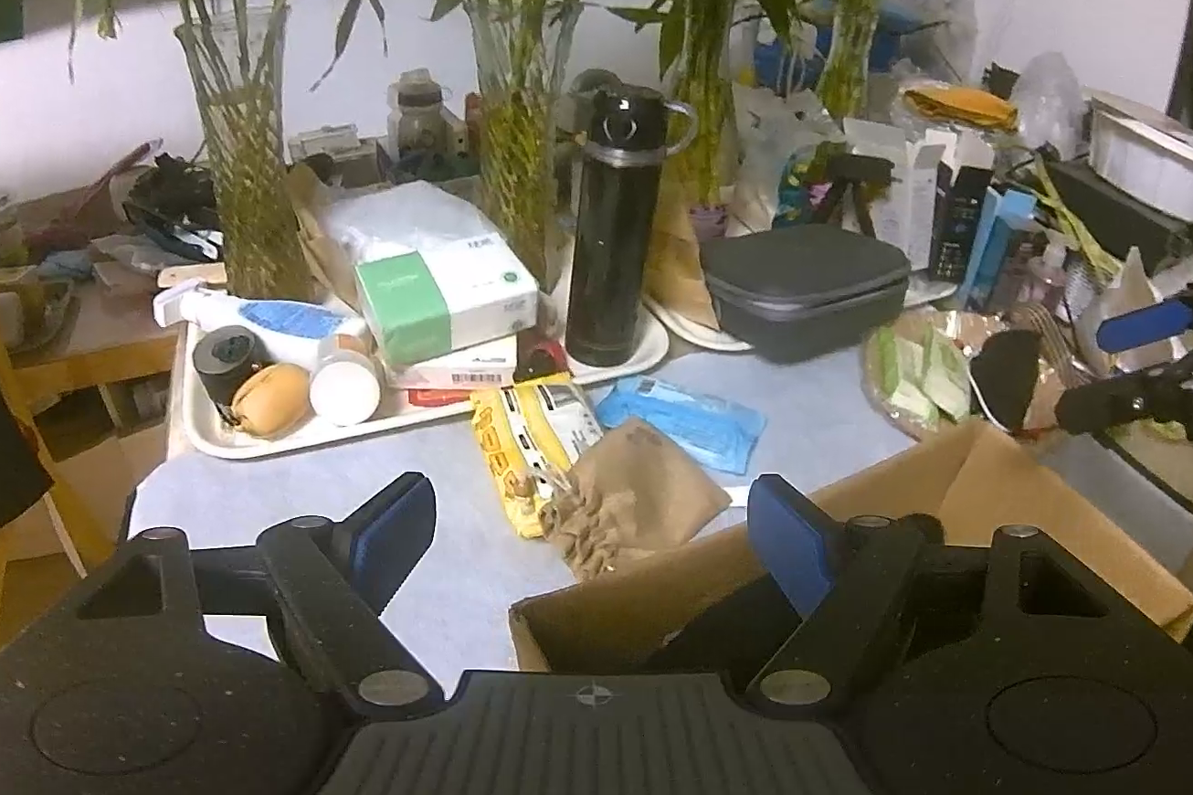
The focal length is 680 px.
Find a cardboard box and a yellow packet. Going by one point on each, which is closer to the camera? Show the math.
Cardboard box: pixel (971, 478), depth: about 31.1 cm
Yellow packet: pixel (534, 429), depth: about 48.0 cm
Depths: 31.1 < 48.0
Closer to the camera: cardboard box
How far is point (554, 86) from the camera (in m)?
0.591
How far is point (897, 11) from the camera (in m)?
1.151
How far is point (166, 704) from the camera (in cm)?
4.9
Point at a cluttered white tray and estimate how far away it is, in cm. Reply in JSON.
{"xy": [205, 429], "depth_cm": 46.2}
